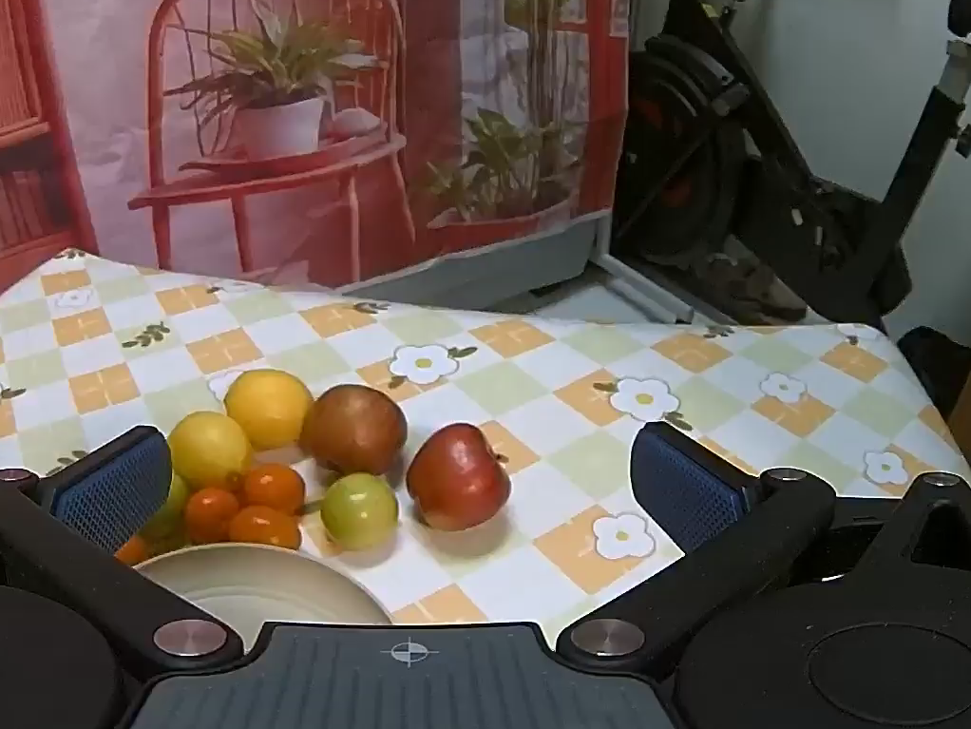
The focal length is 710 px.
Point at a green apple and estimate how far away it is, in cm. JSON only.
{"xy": [359, 509], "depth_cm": 40.0}
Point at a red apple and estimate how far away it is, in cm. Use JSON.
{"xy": [459, 476], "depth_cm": 40.0}
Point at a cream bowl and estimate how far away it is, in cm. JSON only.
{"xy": [261, 584], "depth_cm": 37.6}
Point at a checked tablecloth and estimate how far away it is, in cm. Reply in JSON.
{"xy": [623, 360], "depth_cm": 57.1}
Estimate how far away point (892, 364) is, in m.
0.53
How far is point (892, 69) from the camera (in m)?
1.13
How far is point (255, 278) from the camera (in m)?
1.15
